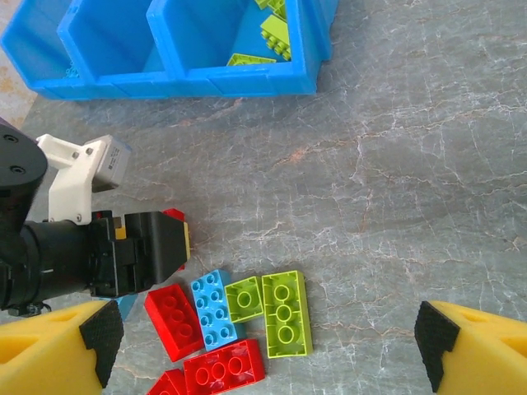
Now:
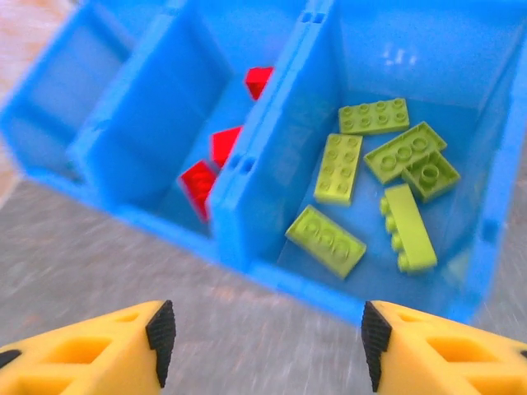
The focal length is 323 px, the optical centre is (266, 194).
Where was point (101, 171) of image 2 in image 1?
[82, 45]
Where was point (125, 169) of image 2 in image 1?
[100, 48]
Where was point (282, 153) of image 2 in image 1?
out of view
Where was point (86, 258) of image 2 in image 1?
[86, 140]
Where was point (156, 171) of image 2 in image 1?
[126, 57]
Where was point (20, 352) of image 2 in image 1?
on the gripper
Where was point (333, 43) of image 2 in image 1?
out of view
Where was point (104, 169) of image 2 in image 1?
[84, 44]
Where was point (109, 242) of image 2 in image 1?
[101, 124]
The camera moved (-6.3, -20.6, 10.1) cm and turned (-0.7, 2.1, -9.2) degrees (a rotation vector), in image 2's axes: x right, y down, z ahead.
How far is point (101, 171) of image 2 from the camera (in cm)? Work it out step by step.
Same point in image 1: (82, 45)
Lens distortion: small
Corrected for the turn = (82, 45) rotated by (0.7, -2.1, 9.2) degrees = (92, 8)
Disparity in y = 8 - 171 = -163 px
Pixels from centre = 8 - 194 = -186 px
Depth = (focal length · move down - pixels from centre · move ahead) / disparity = (323 · (-20.6) - (-186) · 10.1) / (-163) = (-6653.8 - (-1878.6)) / (-163) = -4775.2 / (-163) = 29.3 cm
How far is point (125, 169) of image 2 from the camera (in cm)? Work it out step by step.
Same point in image 1: (100, 48)
Lens distortion: small
Corrected for the turn = (100, 48) rotated by (0.7, -2.1, 9.2) degrees = (110, 14)
Disparity in y = 14 - 169 = -155 px
Pixels from centre = 14 - 194 = -180 px
Depth = (focal length · move down - pixels from centre · move ahead) / disparity = (323 · (-20.6) - (-180) · 10.1) / (-155) = (-6653.8 - (-1818)) / (-155) = -4835.8 / (-155) = 31.2 cm
